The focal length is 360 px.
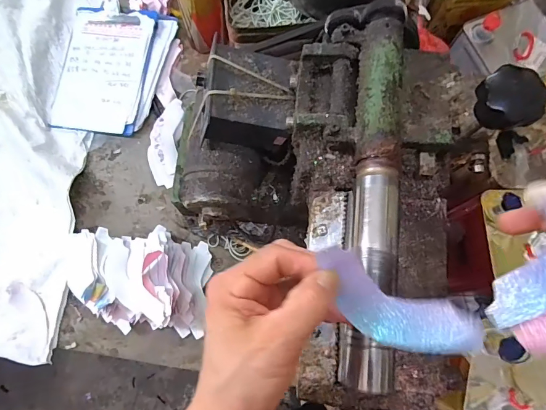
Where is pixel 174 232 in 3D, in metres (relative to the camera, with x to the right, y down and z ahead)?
(-0.149, 0.042, 0.534)

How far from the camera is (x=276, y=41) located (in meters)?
0.485

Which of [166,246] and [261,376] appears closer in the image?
[261,376]

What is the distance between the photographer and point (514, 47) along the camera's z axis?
1.089m

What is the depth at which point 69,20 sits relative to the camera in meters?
0.628

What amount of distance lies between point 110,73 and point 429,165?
521mm

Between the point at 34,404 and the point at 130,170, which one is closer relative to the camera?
the point at 130,170

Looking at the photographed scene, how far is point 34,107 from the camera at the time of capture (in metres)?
0.580

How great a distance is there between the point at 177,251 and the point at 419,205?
33.9cm

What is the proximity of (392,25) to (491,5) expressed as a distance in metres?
1.051

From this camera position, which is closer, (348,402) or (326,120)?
(348,402)

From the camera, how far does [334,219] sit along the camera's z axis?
13.03 inches

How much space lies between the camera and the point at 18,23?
0.602 m

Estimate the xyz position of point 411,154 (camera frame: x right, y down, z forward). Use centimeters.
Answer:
(12.3, -4.4, 33.4)

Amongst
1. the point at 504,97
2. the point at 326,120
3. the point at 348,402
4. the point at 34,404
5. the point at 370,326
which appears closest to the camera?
the point at 370,326

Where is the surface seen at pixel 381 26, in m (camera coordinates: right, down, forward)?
(0.095, -0.156, 0.335)

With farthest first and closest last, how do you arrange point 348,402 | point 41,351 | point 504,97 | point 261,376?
point 41,351 → point 348,402 → point 504,97 → point 261,376

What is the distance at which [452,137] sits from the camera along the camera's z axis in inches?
12.29

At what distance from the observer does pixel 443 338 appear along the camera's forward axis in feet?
0.719

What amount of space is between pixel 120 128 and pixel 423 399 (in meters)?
0.540

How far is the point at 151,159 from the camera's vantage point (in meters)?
0.551

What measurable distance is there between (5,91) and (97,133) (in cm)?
17.2

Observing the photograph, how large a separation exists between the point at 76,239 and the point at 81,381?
0.822 meters
